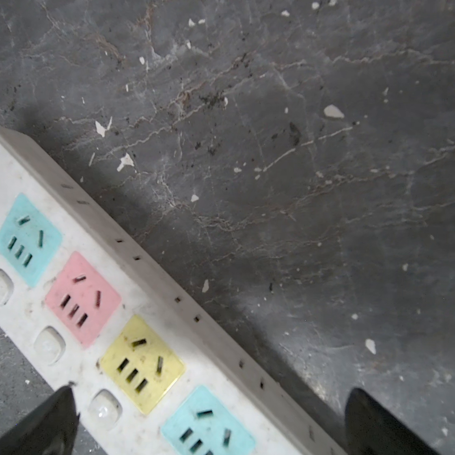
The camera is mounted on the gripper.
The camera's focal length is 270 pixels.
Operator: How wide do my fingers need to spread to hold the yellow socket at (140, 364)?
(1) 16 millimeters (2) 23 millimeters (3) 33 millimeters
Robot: (3)
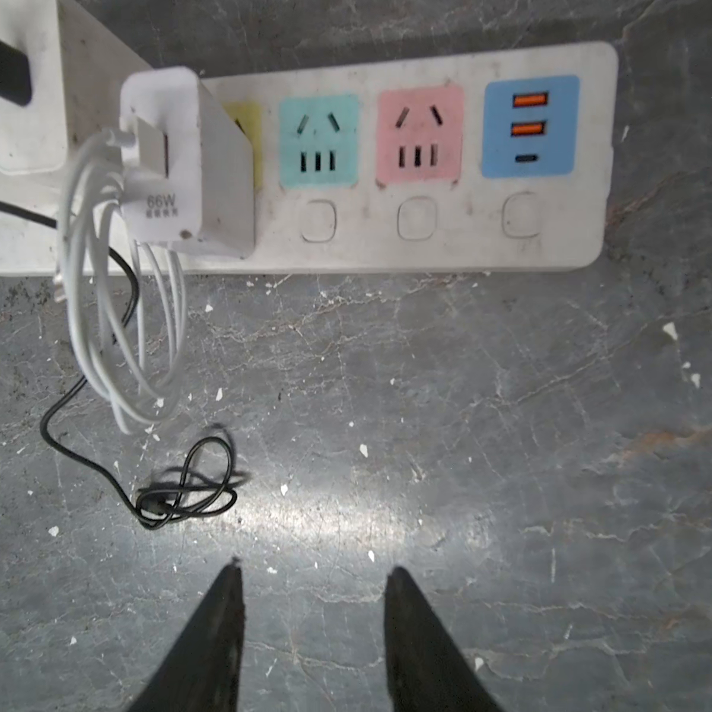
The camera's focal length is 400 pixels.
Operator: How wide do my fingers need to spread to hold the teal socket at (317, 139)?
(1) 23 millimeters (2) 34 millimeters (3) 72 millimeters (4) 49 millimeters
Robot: (2)
